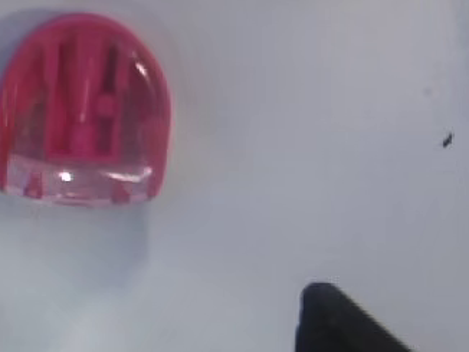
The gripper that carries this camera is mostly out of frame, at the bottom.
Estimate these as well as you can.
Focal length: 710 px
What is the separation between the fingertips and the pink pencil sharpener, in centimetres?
4.7 cm
